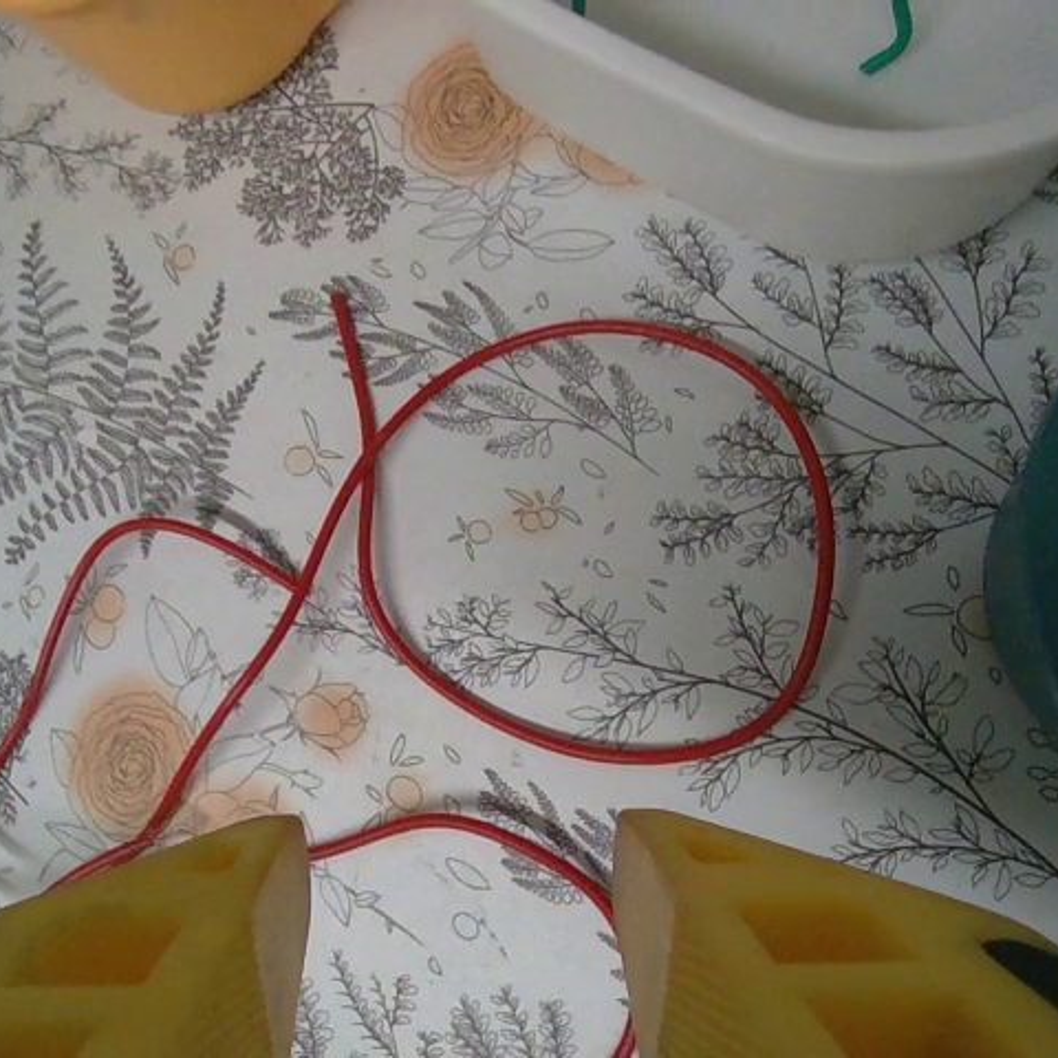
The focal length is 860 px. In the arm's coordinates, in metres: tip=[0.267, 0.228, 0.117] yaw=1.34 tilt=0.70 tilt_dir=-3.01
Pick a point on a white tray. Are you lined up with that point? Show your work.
White tray: at (741, 104)
Spot straight below the gripper: (590, 779)
Offset right in the image ~ 0.039 m
Offset up in the image ~ 0.111 m
Image right, in the arm's axes = (cos(yaw), sin(yaw)) = (cos(1.34), sin(1.34)) = (0.229, 0.973)
Image up, in the arm's axes = (-sin(yaw), cos(yaw)) = (-0.973, 0.229)
Move = offset right * image right + offset up * image up = 0.039 * (0.229, 0.973) + 0.111 * (-0.973, 0.229) = (-0.099, 0.063) m
Goal = tip + move = (0.267, 0.228) + (-0.099, 0.063) = (0.168, 0.291) m
Distance to move = sqrt((-0.099)**2 + 0.063**2) = 0.117 m
Lined up (within 0.02 m)? 0.117 >= 0.02, so no
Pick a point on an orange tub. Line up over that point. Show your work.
Orange tub: at (184, 56)
Spot straight below the gripper: (590, 779)
Offset right in the image ~ -0.089 m
Offset up in the image ~ 0.178 m
Image right, in the arm's axes = (cos(yaw), sin(yaw)) = (cos(1.34), sin(1.34)) = (0.229, 0.973)
Image up, in the arm's axes = (-sin(yaw), cos(yaw)) = (-0.973, 0.229)
Move = offset right * image right + offset up * image up = -0.089 * (0.229, 0.973) + 0.178 * (-0.973, 0.229) = (-0.194, -0.046) m
Goal = tip + move = (0.267, 0.228) + (-0.194, -0.046) = (0.073, 0.182) m
Distance to move = sqrt((-0.194)**2 + (-0.046)**2) = 0.199 m
Lined up before the move (within 0.02 m)? 0.199 >= 0.02, so no
